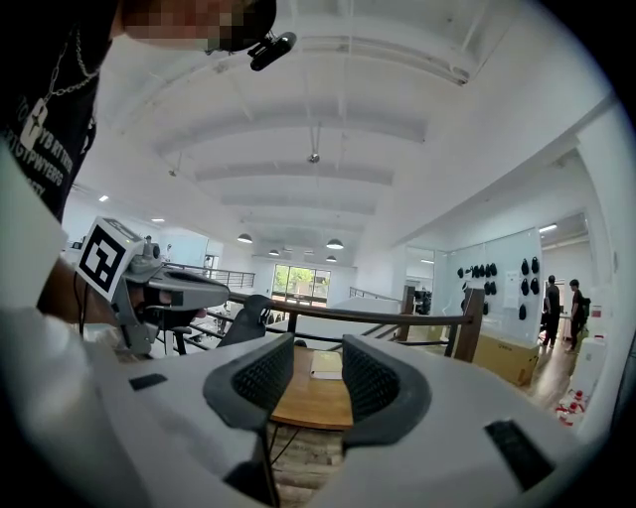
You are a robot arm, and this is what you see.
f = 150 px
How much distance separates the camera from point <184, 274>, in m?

0.17 m

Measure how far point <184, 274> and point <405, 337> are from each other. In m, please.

2.97 m

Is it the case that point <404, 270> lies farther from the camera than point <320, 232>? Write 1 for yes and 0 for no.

0

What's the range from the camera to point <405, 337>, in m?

2.20 m

